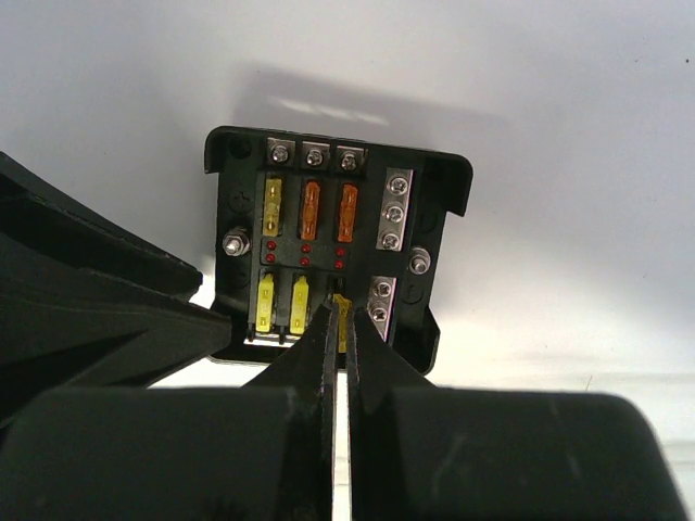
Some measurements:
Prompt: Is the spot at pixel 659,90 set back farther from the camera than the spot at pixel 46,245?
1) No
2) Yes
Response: 2)

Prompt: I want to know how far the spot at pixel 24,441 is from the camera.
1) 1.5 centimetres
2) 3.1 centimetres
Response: 2)

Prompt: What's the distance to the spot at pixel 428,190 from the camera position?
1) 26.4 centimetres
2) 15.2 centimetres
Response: 2)

